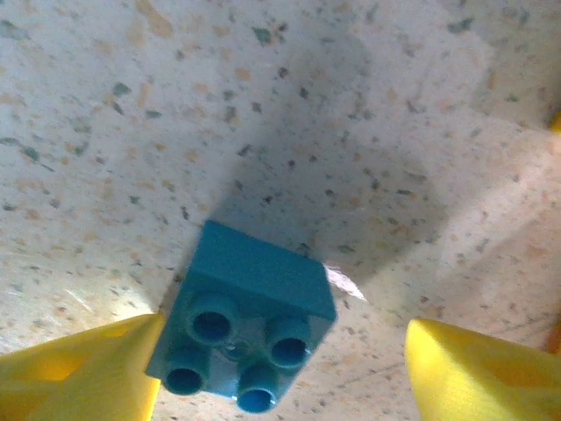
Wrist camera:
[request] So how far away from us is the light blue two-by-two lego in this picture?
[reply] about 7.0 centimeters
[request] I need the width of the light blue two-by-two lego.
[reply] about 3.0 centimeters
